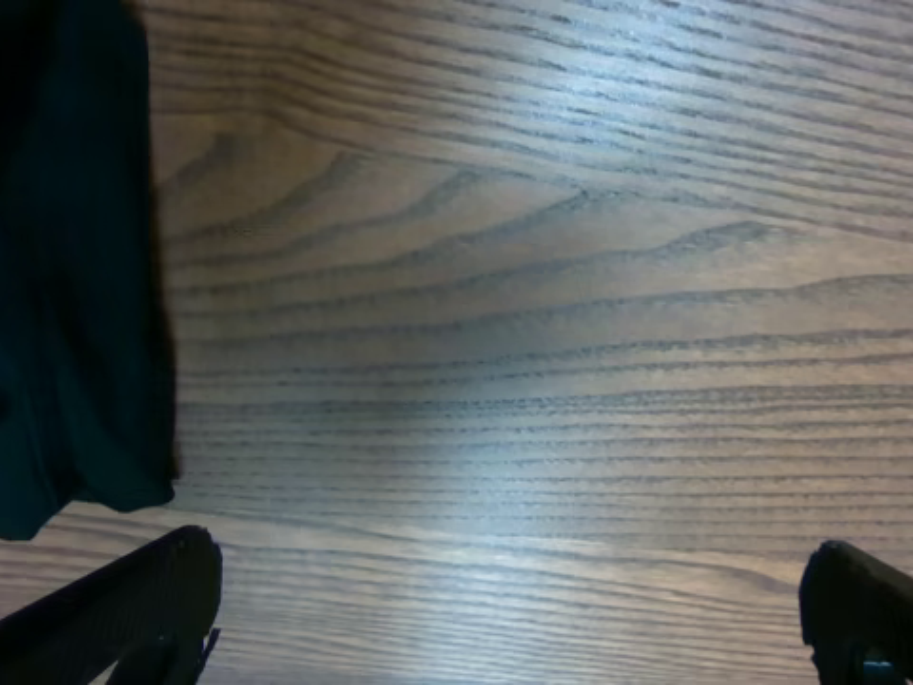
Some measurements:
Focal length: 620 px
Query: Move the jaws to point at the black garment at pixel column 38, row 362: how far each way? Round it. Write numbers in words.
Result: Left: twelve centimetres; up: zero centimetres
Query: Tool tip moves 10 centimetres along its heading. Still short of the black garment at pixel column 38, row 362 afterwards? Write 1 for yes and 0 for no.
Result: 0
